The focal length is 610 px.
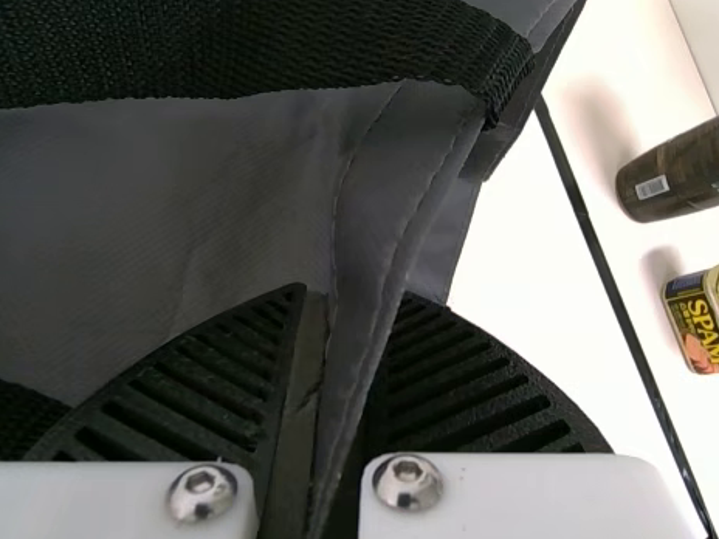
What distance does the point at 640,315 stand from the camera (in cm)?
55.4

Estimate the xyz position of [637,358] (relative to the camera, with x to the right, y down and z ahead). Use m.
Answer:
(0.252, 0.081, 0.539)

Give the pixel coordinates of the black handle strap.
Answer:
[209, 39]

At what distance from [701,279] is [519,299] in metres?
0.20

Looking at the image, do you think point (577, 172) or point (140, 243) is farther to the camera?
point (577, 172)

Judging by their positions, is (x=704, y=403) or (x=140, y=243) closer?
(x=140, y=243)

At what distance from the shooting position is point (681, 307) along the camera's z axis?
562 mm

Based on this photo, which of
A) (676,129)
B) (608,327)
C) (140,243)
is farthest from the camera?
(676,129)

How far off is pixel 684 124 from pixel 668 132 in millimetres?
38

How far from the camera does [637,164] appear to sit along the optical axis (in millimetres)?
563

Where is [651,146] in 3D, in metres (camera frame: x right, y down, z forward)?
(0.309, -0.130, 0.622)

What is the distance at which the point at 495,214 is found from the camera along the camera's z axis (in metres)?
0.49

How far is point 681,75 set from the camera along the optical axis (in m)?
0.69

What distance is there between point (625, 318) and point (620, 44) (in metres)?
0.31

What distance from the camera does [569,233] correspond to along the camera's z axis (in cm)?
53.1

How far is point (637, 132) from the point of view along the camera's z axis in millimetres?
617

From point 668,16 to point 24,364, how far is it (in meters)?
0.78

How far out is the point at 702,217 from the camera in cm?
64.1
